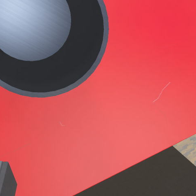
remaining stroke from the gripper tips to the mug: 163 mm
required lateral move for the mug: Left
